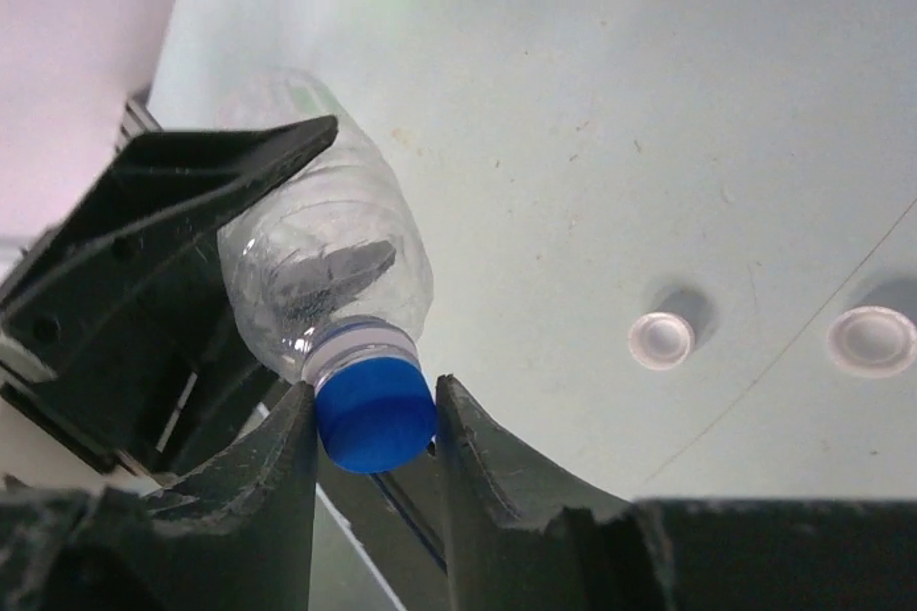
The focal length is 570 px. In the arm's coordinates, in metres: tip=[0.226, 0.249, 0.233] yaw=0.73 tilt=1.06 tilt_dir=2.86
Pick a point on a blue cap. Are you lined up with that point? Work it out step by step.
Blue cap: at (374, 404)
Where the gripper would land if lowered straight down: (663, 333)
Gap right in the picture ≈ 0.015 m (as if seen from straight overhead; perspective puts the point's pixel left of the landing spot)
Gap up in the picture ≈ 0.000 m
Picture right, in the arm's axes = (cos(yaw), sin(yaw)) = (cos(0.73), sin(0.73)) = (0.745, 0.667)
Picture up, in the arm's axes = (-sin(yaw), cos(yaw)) = (-0.667, 0.745)
Move = gap right * picture right + gap up * picture up = 0.015 * (0.745, 0.667) + 0.000 * (-0.667, 0.745) = (0.011, 0.010) m
New position = tip + move = (0.226, 0.249) + (0.011, 0.010) = (0.237, 0.259) m
Length of the move = sqrt(0.011^2 + 0.010^2) = 0.015 m
Lined up (within 0.02 m)? 0.015 < 0.02, so yes
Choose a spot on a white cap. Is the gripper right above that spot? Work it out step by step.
White cap: at (872, 333)
Where the gripper would land if lowered straight down: (663, 333)
Gap right in the picture ≈ 0.088 m
Gap up in the picture ≈ 0.004 m
Picture right, in the arm's axes = (cos(yaw), sin(yaw)) = (cos(0.73), sin(0.73)) = (0.745, 0.667)
Picture up, in the arm's axes = (-sin(yaw), cos(yaw)) = (-0.667, 0.745)
Move = gap right * picture right + gap up * picture up = 0.088 * (0.745, 0.667) + 0.004 * (-0.667, 0.745) = (0.063, 0.062) m
New position = tip + move = (0.226, 0.249) + (0.063, 0.062) = (0.289, 0.311) m
Length of the move = sqrt(0.063^2 + 0.062^2) = 0.088 m
Lined up (within 0.02 m)? 0.088 >= 0.02, so no
